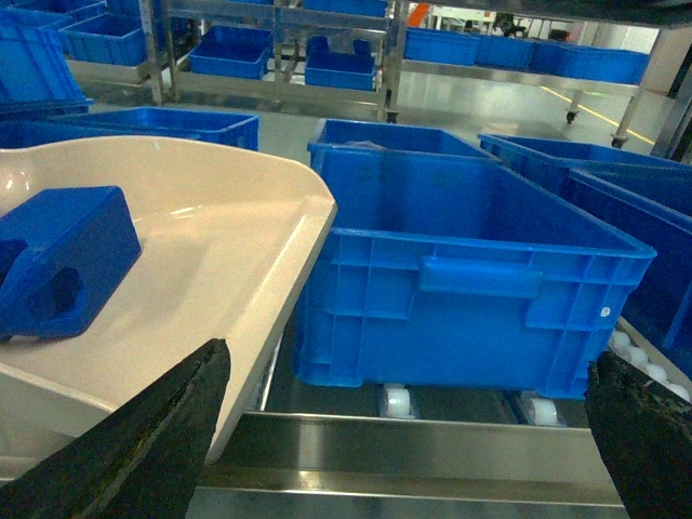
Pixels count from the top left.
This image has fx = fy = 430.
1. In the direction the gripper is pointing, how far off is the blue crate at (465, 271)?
about 23.8 centimetres
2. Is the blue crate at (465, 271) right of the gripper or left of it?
right
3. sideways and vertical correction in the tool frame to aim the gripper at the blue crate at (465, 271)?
8.1 centimetres to the right, 11.4 centimetres down
